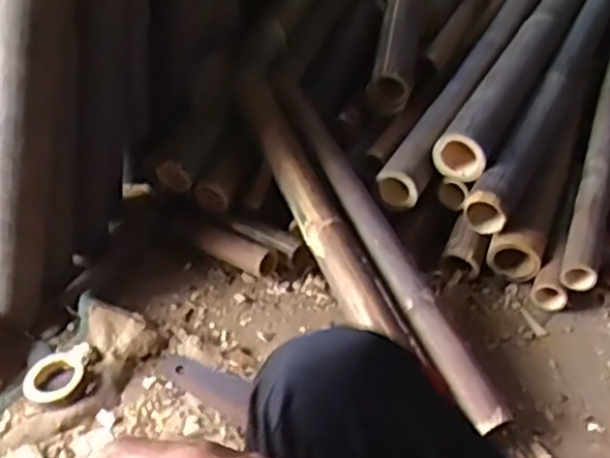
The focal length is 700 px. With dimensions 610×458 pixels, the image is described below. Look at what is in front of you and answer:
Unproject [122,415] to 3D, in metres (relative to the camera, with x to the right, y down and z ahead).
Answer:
(-0.224, 0.231, 0.877)

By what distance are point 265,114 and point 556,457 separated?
0.615 m

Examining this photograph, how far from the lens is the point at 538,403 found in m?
0.850

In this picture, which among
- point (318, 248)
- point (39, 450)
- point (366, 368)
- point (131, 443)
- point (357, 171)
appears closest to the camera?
point (131, 443)

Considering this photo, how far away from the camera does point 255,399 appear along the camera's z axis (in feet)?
1.388

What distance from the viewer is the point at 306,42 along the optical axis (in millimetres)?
1598

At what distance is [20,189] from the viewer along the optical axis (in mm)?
910

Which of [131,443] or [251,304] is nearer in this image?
[131,443]

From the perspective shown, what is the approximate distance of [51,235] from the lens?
1016 mm

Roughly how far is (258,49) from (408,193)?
48.1 centimetres

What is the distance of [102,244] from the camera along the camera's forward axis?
44.27 inches

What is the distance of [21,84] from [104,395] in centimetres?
38.6

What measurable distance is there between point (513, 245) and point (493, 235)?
0.031 meters

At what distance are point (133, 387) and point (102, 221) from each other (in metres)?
0.317

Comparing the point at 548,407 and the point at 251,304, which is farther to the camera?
the point at 251,304

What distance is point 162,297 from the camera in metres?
1.041

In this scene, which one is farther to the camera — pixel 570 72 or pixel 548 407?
pixel 570 72

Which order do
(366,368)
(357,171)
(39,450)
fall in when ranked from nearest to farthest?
(366,368), (39,450), (357,171)

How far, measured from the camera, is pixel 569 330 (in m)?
0.924

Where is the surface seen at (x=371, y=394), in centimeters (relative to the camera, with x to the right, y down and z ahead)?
(4.1, 10.1, 42.3)

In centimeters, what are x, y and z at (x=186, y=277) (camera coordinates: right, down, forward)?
(-17.7, 7.4, 107.4)

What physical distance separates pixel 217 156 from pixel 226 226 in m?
0.109

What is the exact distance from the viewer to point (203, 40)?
4.269ft
